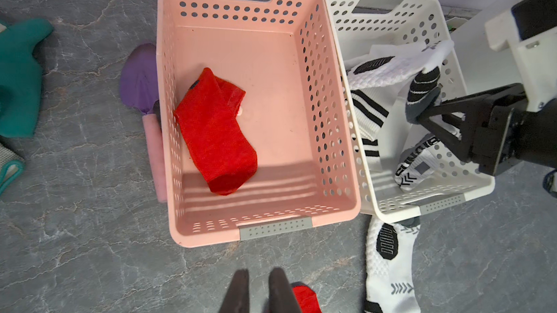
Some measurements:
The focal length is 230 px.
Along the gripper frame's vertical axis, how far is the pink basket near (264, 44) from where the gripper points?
7.1 cm up.
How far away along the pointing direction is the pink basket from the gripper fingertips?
33.4 cm.
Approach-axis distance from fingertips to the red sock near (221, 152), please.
19.9 cm.
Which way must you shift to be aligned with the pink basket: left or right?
Right.
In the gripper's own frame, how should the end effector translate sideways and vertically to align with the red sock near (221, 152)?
4.2 cm left; 4.2 cm down.
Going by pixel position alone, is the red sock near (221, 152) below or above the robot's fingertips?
Above.
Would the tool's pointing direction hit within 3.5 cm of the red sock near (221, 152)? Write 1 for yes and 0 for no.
0
